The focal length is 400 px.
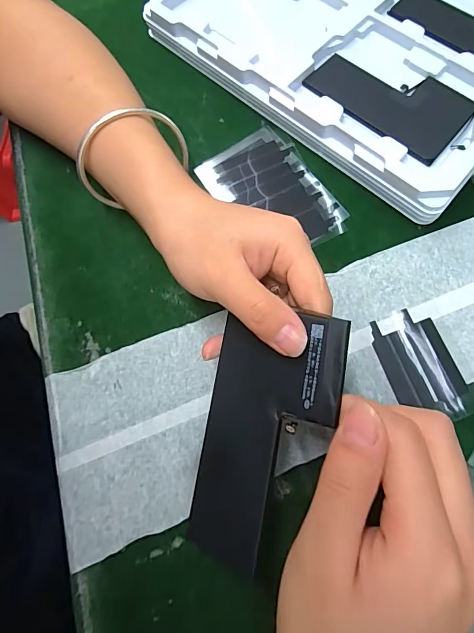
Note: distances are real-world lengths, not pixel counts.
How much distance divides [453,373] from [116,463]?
0.191m

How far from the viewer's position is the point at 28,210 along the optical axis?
28.4cm

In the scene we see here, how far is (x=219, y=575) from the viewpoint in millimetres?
233

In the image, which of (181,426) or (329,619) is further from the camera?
(181,426)

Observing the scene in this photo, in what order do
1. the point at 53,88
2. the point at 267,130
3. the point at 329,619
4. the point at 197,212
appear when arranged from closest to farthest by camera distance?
the point at 329,619 → the point at 197,212 → the point at 53,88 → the point at 267,130

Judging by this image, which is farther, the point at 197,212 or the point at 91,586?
the point at 91,586

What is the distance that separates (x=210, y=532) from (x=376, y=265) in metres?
0.164

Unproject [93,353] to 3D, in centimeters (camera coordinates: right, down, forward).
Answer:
(-8.1, 1.4, 25.9)

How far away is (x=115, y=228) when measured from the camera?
0.901 feet

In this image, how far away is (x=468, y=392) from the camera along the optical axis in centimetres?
23.0

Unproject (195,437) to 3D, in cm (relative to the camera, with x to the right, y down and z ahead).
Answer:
(-2.0, 5.7, 24.6)

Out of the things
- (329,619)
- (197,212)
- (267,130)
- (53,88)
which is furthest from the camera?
(267,130)

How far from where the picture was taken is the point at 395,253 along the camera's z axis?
249mm

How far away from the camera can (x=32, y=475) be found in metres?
0.291

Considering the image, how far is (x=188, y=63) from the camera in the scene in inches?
11.60

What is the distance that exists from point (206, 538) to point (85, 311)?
0.138 meters

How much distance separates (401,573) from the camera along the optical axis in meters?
0.141

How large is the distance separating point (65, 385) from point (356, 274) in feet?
0.594

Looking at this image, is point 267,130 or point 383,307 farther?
point 267,130

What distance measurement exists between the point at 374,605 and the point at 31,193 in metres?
0.289

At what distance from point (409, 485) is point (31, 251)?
25.2 centimetres

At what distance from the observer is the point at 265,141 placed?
275 mm

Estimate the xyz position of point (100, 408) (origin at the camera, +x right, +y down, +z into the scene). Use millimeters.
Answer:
(-72, 42, 253)
